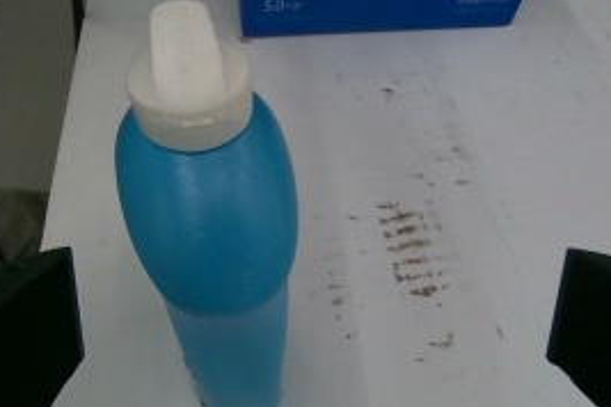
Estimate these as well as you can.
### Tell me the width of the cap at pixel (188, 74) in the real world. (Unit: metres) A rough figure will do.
0.03 m

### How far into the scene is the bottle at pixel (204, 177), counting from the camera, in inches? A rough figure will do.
5 in

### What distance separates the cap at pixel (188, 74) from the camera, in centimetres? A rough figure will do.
12 cm

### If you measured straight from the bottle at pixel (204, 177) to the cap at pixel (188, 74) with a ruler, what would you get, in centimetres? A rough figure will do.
3 cm

